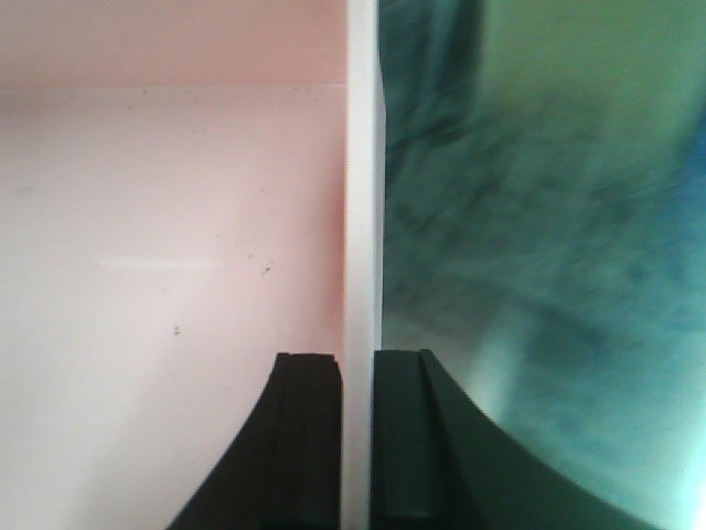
quick check: the point at (599, 201) or the point at (93, 78) closer to cam?
Answer:
The point at (93, 78)
how far is the point at (539, 97) from the point at (506, 499) in real life
Roughly is fine.
Answer:
32 cm
For this image, determine the depth of the point at (506, 499). Roughly is fine.
Answer:
7 cm
From the camera, how far is the point at (523, 86)? Roughly is fine.
Answer:
34 cm
Does the camera see the point at (539, 97) from a shorter distance than the point at (345, 363)?
Answer:
Nope
